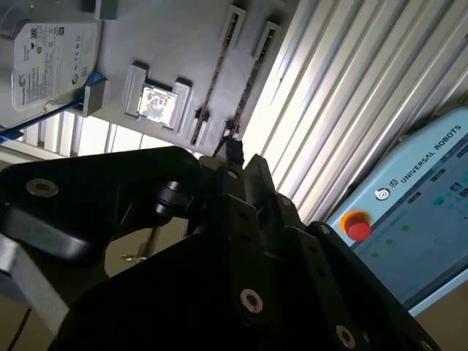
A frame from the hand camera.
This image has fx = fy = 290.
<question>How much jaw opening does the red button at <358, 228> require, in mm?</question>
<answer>27 mm or so.</answer>
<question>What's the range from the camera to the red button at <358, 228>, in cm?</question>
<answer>Approximately 34.1 cm.</answer>
